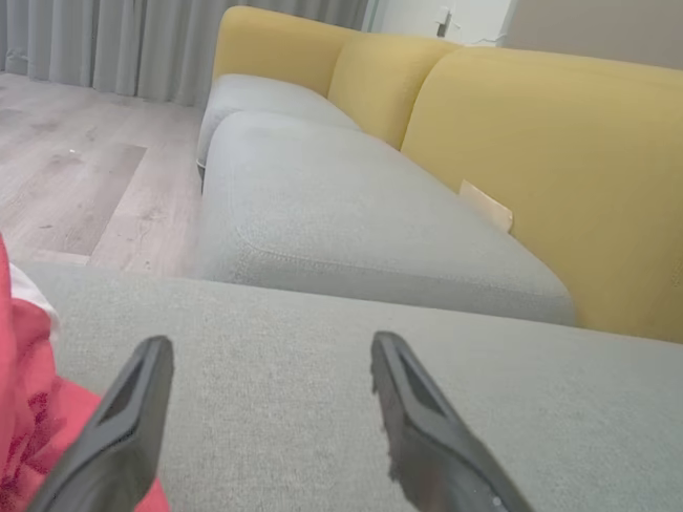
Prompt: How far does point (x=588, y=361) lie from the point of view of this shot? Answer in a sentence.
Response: Its depth is about 50.2 cm.

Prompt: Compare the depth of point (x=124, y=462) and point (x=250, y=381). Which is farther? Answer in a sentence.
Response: Point (x=250, y=381) is further away.

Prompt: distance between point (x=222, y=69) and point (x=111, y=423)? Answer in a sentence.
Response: It's about 299.1 cm.

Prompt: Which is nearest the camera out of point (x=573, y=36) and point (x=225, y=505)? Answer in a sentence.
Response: Point (x=225, y=505) is nearer.

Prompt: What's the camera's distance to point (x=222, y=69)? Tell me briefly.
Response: 281.5 cm or so.

